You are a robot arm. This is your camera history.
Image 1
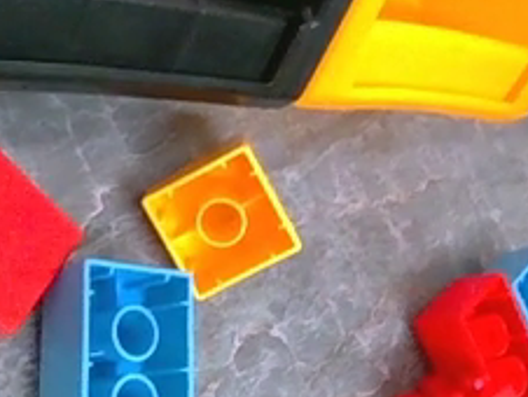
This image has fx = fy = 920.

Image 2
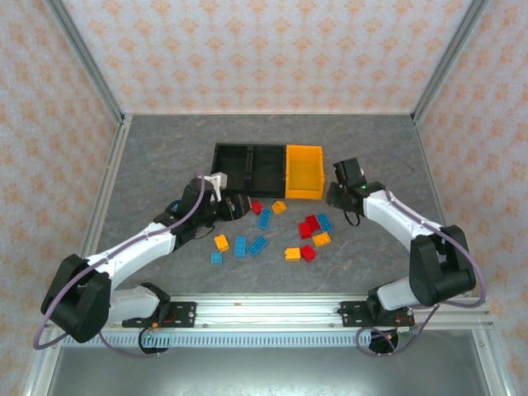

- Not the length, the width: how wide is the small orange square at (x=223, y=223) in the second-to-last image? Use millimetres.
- approximately 32 mm
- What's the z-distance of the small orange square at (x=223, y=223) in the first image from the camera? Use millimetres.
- approximately 247 mm
